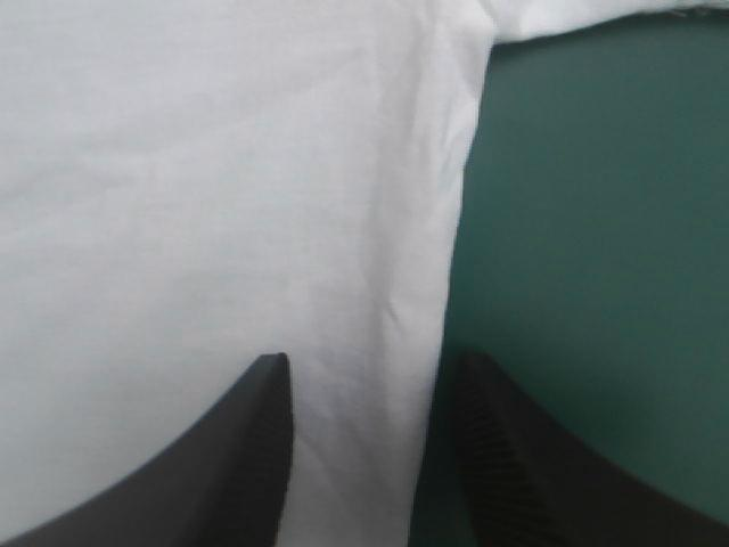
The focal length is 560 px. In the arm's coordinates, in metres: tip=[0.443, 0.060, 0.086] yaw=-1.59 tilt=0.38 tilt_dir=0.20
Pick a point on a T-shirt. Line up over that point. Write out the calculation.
T-shirt: at (206, 205)
Going straight down, the gripper lands at: (371, 388)
Error right in the image ~ -0.039 m
Error up in the image ~ 0.041 m
Image right, in the arm's axes = (cos(yaw), sin(yaw)) = (cos(-1.59), sin(-1.59)) = (-0.019, -1.000)
Image up, in the arm's axes = (-sin(yaw), cos(yaw)) = (1.000, -0.019)
Move = error right * image right + error up * image up = -0.039 * (-0.019, -1.000) + 0.041 * (1.000, -0.019) = (0.042, 0.038) m
Goal = tip + move = (0.443, 0.060) + (0.042, 0.038) = (0.485, 0.098) m
Length of the move = sqrt(0.042**2 + 0.038**2) = 0.057 m
Lined up already (within 0.02 m)? 0.057 >= 0.02, so no
